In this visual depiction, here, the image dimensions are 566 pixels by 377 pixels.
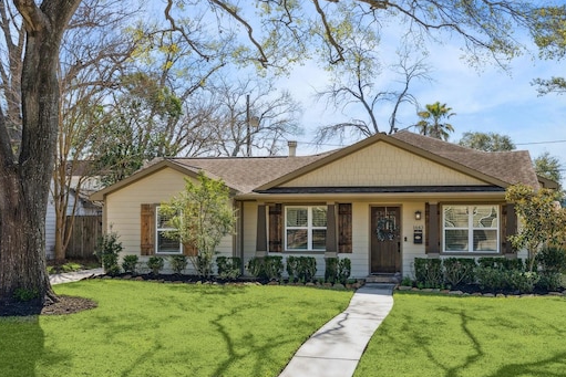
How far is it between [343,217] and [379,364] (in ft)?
30.8

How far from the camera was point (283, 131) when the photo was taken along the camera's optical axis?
117 feet

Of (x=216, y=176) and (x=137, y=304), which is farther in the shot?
(x=216, y=176)

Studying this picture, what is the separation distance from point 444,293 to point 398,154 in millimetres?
4510

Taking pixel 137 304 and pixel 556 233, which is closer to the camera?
pixel 137 304

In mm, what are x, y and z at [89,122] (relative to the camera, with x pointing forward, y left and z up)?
(20602, 6854, 2356)

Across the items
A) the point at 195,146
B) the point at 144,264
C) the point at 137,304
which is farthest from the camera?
the point at 195,146

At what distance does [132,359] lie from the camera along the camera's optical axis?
22.1ft

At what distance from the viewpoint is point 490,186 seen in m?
14.9

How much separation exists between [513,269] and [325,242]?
504cm

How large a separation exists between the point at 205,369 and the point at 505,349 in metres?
3.73

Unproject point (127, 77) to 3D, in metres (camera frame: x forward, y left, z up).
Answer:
(18.68, 4.99, 3.57)

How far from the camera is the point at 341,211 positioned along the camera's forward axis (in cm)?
1600

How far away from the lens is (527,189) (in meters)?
13.1

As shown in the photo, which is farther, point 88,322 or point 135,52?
point 135,52

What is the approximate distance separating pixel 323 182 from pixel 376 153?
1705 millimetres

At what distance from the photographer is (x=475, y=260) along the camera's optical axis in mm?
14250

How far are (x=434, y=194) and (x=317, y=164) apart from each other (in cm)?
346

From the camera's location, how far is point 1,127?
9.90 meters

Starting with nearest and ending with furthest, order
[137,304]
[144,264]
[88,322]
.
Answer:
[88,322]
[137,304]
[144,264]

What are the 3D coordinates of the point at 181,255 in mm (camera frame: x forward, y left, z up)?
(16120, 2827, -1877)

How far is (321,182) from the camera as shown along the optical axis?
53.8 ft

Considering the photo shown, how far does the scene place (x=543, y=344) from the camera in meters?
7.44
